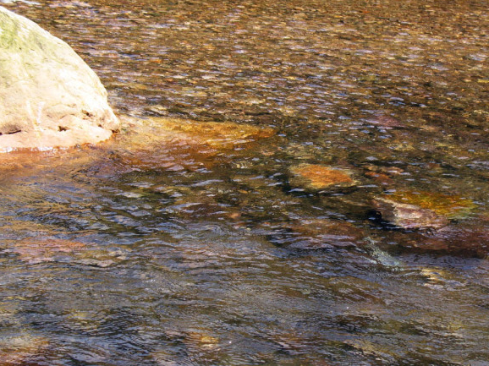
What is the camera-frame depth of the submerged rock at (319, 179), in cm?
444.1
